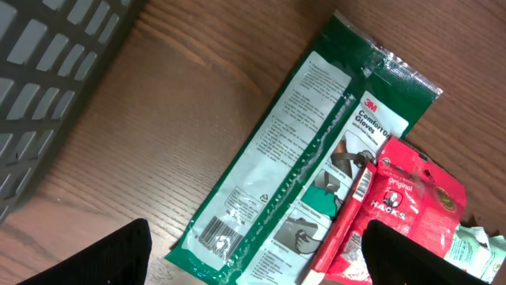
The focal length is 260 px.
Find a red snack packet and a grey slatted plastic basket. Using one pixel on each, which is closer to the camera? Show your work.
Red snack packet: pixel (415, 199), depth ≈ 24.7 cm
Grey slatted plastic basket: pixel (62, 35), depth ≈ 16.0 cm
Depths: 16.0 < 24.7
Answer: grey slatted plastic basket
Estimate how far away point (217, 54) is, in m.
0.268
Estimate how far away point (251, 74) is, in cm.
27.1
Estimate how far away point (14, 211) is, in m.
0.259
